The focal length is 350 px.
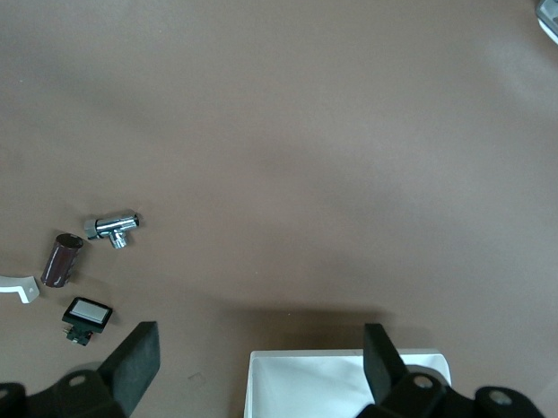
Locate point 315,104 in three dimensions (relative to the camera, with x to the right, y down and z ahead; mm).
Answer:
(42, -121, 403)

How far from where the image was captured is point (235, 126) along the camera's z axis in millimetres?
402

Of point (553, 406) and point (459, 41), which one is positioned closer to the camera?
point (459, 41)

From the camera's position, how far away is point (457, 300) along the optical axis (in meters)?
0.531

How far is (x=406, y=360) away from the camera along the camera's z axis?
1.461 ft

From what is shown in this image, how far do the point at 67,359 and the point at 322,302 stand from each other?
0.368 metres

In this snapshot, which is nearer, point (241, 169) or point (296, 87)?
point (296, 87)

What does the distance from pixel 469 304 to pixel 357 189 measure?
0.915ft

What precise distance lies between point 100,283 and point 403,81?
0.455m

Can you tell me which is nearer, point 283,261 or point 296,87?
point 296,87

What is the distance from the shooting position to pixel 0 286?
41.4cm

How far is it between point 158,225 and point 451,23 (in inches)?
16.43

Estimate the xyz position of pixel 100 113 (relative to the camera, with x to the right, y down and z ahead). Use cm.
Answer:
(-19.6, -10.5, 38.1)

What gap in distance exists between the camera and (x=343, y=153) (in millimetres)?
428

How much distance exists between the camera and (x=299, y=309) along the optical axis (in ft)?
1.648

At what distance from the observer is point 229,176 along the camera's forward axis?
0.421 meters

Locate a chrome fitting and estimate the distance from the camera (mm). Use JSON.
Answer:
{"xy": [115, 227], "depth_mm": 408}

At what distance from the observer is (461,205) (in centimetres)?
47.3
